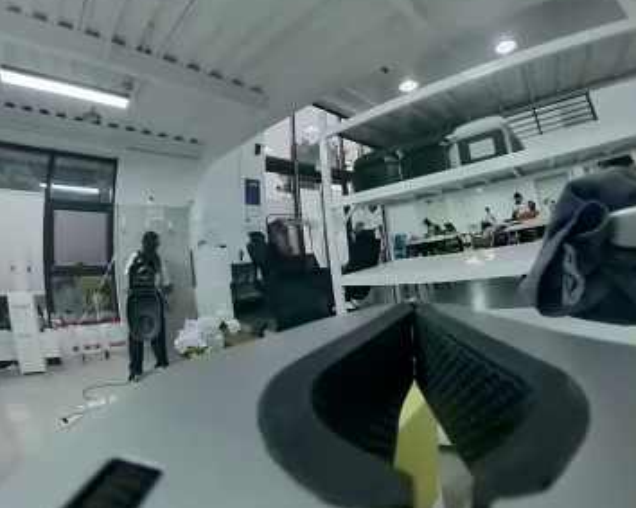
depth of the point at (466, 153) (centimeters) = 107
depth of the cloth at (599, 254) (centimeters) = 12
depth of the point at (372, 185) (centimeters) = 147
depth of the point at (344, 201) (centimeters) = 146
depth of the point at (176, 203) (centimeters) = 392
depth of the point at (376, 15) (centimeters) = 156
